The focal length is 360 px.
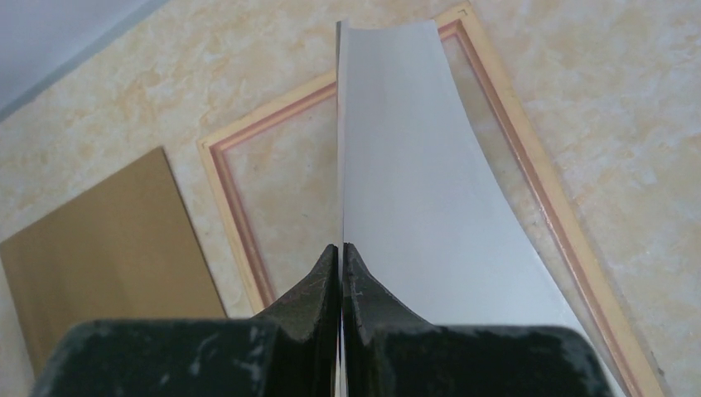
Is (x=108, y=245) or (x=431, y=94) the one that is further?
(x=108, y=245)

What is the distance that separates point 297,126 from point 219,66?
0.136 m

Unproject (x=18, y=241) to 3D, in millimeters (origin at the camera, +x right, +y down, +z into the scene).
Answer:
(-472, 61, 504)

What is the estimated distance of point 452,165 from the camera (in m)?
0.358

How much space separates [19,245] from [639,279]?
75.6cm

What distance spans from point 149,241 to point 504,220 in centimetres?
41.8

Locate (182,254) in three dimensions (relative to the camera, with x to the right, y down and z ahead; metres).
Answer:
(-0.206, 0.069, 0.437)

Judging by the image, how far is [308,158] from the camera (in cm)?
40.8

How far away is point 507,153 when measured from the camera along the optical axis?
1.169 feet

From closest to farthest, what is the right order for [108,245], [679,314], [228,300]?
[679,314]
[228,300]
[108,245]

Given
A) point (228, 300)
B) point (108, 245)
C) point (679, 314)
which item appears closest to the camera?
point (679, 314)

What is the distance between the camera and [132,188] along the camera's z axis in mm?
462

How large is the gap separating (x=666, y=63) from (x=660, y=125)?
5.8cm

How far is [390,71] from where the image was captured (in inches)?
14.75

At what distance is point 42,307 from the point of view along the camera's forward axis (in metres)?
0.485

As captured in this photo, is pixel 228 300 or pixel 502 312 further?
pixel 228 300

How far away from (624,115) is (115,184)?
58.7cm

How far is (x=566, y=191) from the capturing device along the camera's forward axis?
0.343 meters

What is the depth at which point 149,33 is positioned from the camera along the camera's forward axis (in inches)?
18.79

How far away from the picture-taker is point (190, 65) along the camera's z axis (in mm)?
457

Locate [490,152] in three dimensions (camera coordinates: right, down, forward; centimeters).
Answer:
(14.1, -4.7, 36.1)

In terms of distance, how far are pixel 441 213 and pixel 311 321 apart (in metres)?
0.295
